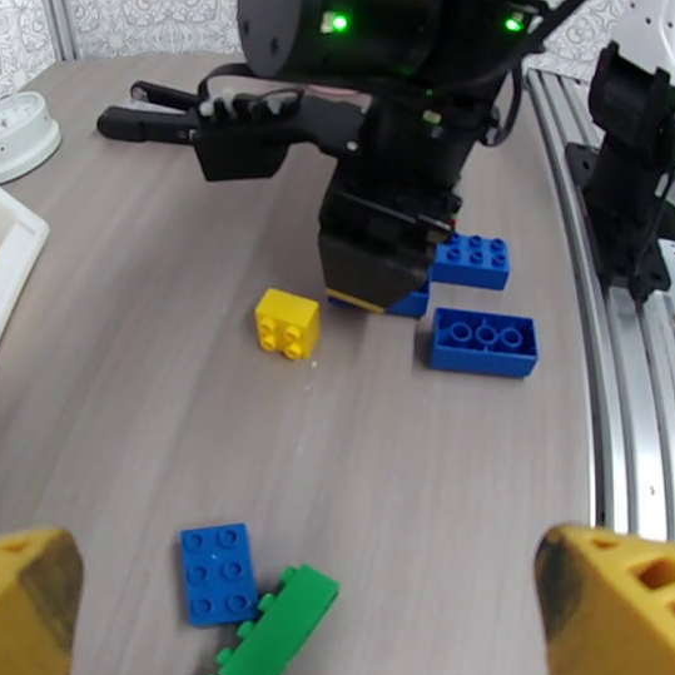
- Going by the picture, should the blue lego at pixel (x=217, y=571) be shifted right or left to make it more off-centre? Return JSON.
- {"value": "left"}
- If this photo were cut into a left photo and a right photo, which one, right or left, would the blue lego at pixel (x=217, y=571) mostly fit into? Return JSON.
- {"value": "left"}
